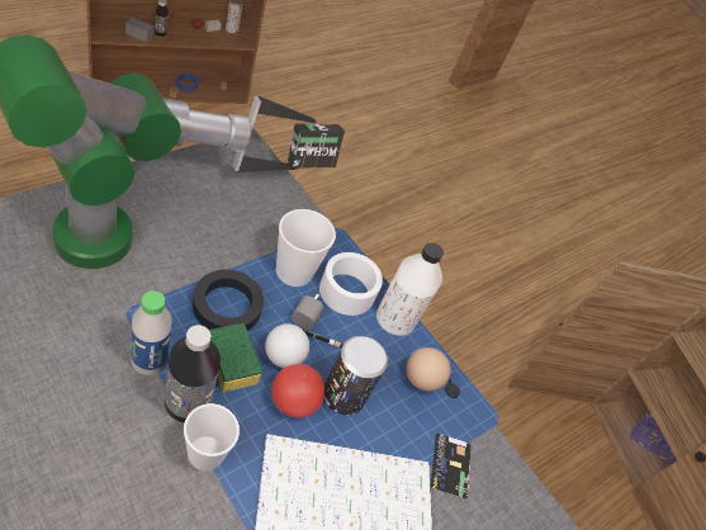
Which one is less deep in the scene, the point at (554, 367) or the ball at (429, 369)?
ball at (429, 369)
Let me know how far beyond the cup at (209, 435) the point at (488, 383) sits along the viewing direction. Answer in metres. Number only.
1.37
Verify: the point at (631, 421) has smaller depth from the camera than the point at (426, 356).
no
Tell me the distance from the viewpoint to the point at (108, 261). Answer in metres. Number only.
1.05
How far away from the viewer does the point at (674, 374) sit (metres)? Number only.
2.22
